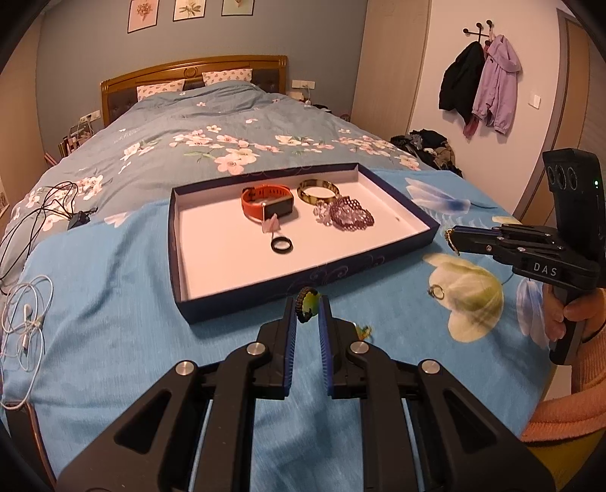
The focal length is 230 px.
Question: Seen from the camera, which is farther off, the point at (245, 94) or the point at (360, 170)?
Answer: I'd go with the point at (245, 94).

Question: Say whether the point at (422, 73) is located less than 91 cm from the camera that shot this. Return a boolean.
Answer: false

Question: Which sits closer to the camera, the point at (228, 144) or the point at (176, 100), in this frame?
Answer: That's the point at (228, 144).

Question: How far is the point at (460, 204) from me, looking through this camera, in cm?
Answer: 37 cm.

